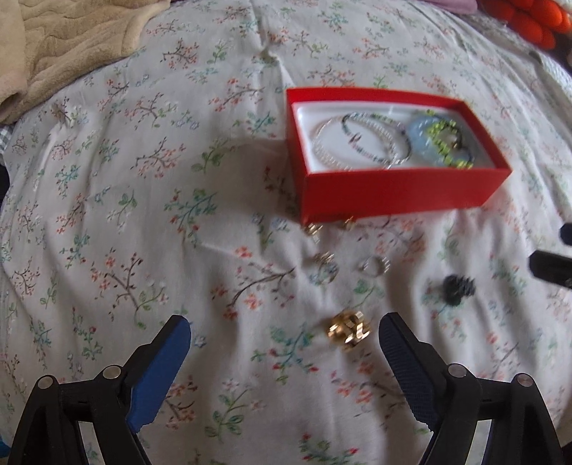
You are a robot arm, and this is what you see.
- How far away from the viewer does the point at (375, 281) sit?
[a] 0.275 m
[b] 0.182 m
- b
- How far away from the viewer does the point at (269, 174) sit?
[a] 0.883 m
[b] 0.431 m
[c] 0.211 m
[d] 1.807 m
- c
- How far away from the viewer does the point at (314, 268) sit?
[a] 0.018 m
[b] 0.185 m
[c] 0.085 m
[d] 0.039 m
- b
